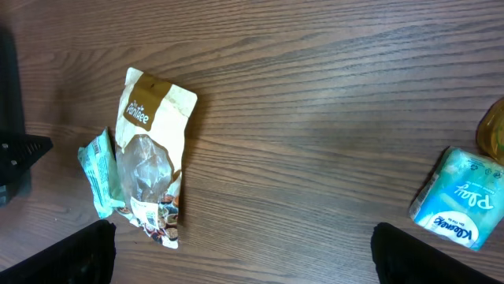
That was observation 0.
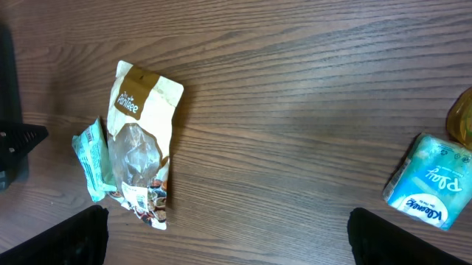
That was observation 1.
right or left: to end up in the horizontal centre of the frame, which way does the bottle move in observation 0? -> left
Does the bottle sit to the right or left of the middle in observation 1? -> right
